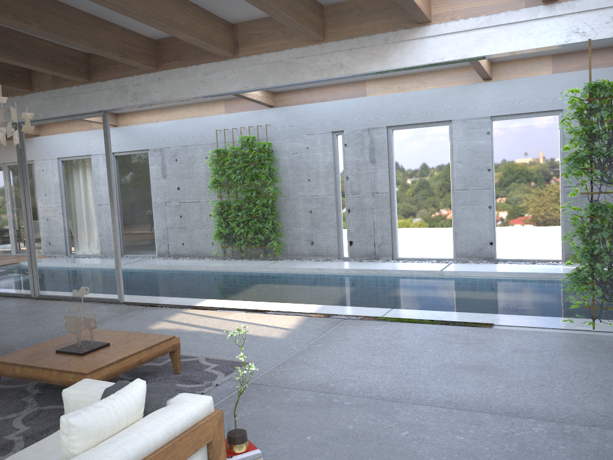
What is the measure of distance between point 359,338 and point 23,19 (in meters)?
4.58

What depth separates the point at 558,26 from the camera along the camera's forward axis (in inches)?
210

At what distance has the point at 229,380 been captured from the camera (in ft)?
15.8

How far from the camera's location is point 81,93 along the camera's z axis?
7.98 metres

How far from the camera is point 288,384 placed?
464 cm

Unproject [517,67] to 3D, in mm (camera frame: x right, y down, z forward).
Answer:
(3504, -2688, 9560)

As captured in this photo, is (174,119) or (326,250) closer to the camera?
(326,250)

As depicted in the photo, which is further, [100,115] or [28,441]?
[100,115]

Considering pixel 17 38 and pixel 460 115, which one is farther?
pixel 460 115

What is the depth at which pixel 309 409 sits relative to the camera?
162 inches

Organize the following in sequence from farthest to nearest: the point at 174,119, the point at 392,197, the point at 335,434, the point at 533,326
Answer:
the point at 174,119
the point at 392,197
the point at 533,326
the point at 335,434

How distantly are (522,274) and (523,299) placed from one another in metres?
1.56

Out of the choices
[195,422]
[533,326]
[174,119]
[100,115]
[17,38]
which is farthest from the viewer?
[174,119]

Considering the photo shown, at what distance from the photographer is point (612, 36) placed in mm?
5155

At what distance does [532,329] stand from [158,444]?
171 inches

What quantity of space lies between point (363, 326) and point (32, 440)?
3.50 metres

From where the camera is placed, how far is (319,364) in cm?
507

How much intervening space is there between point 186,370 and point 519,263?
654cm

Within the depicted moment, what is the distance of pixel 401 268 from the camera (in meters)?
9.84

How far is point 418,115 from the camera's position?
33.7 feet

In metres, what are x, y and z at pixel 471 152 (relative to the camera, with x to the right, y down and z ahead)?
(2.84, -1.34, 9.93)

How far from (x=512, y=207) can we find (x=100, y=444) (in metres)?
8.57

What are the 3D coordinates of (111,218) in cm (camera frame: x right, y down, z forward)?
(-279, -17, 819)
